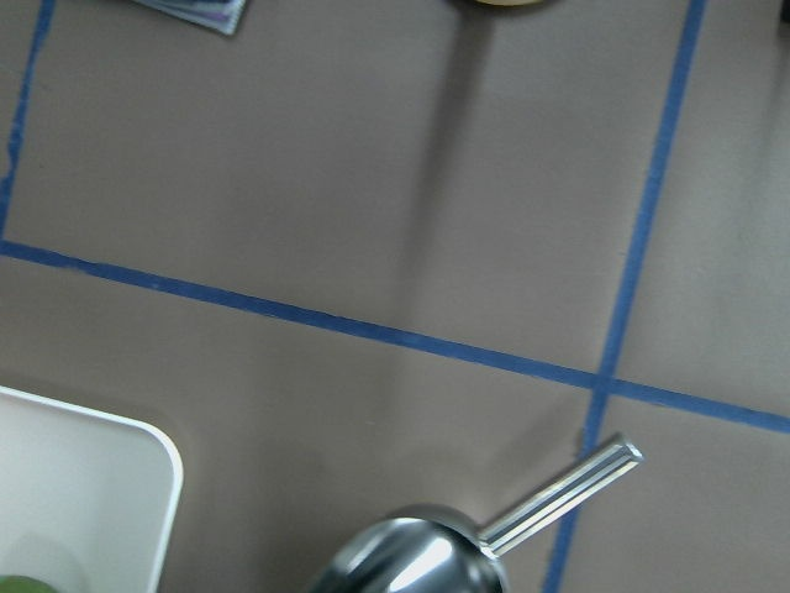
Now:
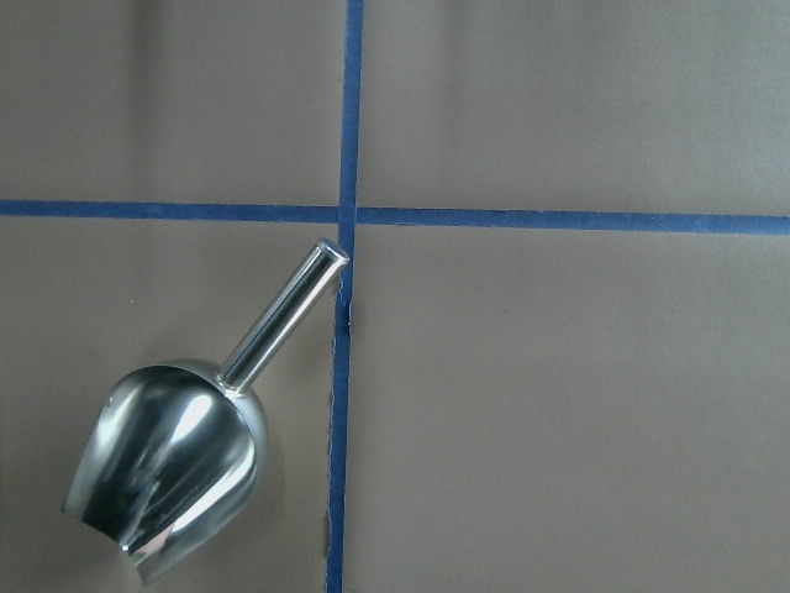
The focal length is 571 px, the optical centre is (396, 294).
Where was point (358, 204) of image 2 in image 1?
[616, 376]
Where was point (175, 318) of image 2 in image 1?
[411, 447]
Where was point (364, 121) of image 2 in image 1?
[638, 299]
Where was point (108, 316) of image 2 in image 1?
[342, 432]
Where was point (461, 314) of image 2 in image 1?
[694, 500]
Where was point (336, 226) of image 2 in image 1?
[589, 392]
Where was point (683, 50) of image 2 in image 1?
out of view
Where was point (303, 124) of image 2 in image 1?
[577, 288]
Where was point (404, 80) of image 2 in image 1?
[685, 269]
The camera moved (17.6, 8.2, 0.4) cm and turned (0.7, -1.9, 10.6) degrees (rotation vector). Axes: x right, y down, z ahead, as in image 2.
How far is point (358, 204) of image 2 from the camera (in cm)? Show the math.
In image 1: (616, 376)
Lens distortion: small
With the camera's turn undone = (616, 376) rotated by (-0.7, 1.9, -10.6) degrees = (650, 340)
Disparity in x = 650 - 358 = 292 px
Pixels from centre = 650 - 396 = 254 px
Depth = (focal length × move right - pixels from centre × move ahead) / disparity = (571 × 17.6 - 254 × 0.4) / 292 = (10049.6 - 101.6) / 292 = 9948 / 292 = 34.1 cm
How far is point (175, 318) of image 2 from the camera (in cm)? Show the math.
In image 1: (411, 447)
Lens distortion: small
With the camera's turn undone = (411, 447) rotated by (-0.7, 1.9, -10.6) degrees = (459, 448)
Disparity in x = 459 - 175 = 284 px
Pixels from centre = 459 - 396 = 63 px
Depth = (focal length × move right - pixels from centre × move ahead) / disparity = (571 × 17.6 - 63 × 0.4) / 284 = (10049.6 - 25.2) / 284 = 10024.4 / 284 = 35.3 cm
